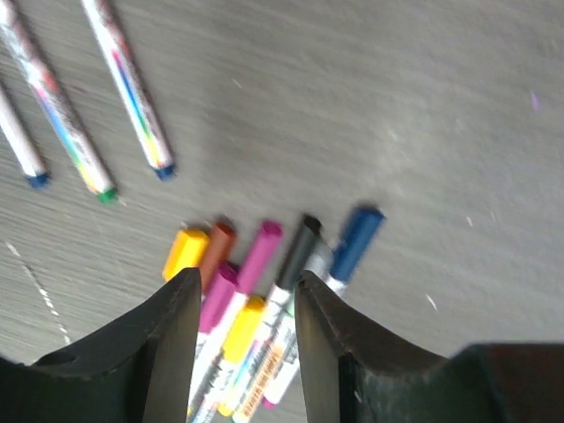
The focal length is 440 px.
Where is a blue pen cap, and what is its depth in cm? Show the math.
Location: (370, 219)
Opposite edges: (333, 277), (373, 208)
Size in the image = sqrt((373 - 333)^2 + (277 - 208)^2) = 80 px
Physical size ≈ 4.2 cm
Distance = focal length * physical size / size in the image = 440 * 4.2 / 80 = 23.1 cm
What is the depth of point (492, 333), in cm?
25.1
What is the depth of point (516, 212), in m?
0.221
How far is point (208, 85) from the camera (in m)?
0.204
